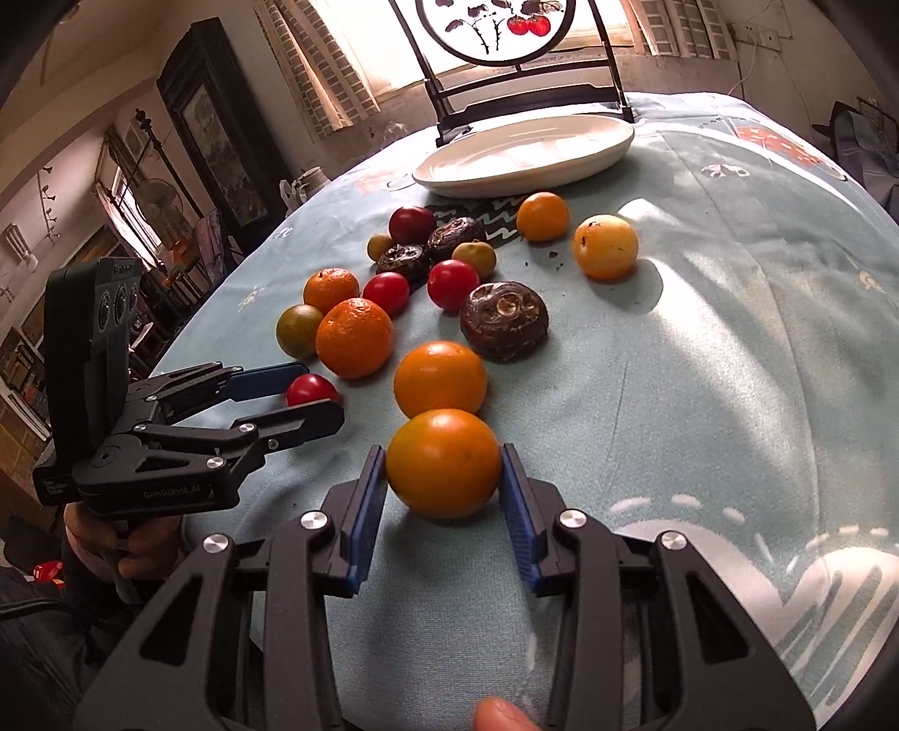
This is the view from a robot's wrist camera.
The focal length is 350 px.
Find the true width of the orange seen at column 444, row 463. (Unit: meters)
0.037
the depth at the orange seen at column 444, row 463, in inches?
3.9
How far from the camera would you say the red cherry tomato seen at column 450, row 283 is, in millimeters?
191
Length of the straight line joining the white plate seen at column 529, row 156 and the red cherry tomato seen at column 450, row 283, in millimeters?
276
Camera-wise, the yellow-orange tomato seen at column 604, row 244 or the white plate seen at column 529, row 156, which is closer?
yellow-orange tomato
